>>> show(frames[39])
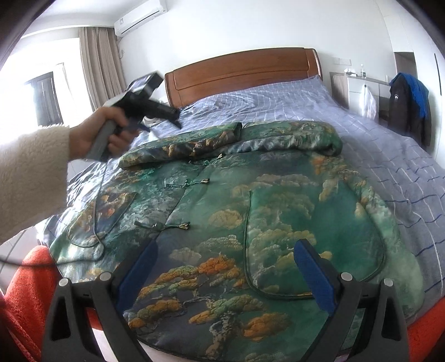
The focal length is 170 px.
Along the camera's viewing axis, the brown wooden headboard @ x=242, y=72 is 158.6 centimetres out.
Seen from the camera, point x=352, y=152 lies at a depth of 30.5 centimetres.
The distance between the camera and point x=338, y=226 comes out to 15.2 centimetres.
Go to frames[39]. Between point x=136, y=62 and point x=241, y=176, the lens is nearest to point x=241, y=176.
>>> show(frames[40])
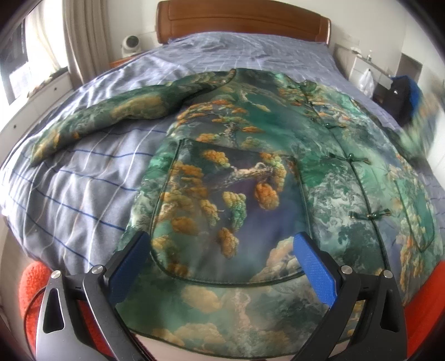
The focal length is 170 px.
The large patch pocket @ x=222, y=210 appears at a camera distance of 15.8 centimetres.
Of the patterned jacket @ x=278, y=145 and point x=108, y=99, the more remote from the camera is point x=108, y=99.
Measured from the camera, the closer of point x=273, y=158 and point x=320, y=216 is point x=320, y=216.
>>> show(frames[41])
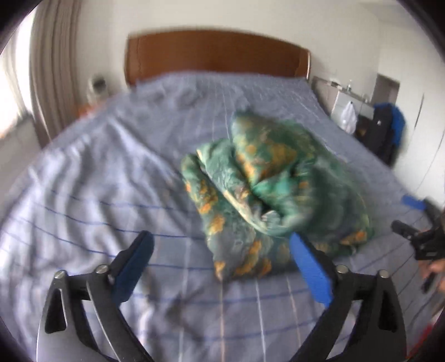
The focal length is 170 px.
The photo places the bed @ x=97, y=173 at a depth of 34.6 centimetres.
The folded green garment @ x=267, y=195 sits 15.1 centimetres from the camera.
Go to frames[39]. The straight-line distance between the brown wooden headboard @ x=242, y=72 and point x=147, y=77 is 174.6 centimetres.
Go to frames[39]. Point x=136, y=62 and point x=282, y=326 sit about 300.1 centimetres from each other.
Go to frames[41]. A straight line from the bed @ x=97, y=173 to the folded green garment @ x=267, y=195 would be 39.8 centimetres long.
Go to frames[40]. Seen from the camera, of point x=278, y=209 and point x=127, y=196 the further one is point x=127, y=196.
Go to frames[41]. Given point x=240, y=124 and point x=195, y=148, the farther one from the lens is point x=195, y=148.
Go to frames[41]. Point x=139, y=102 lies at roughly 75.7 centimetres from the camera.
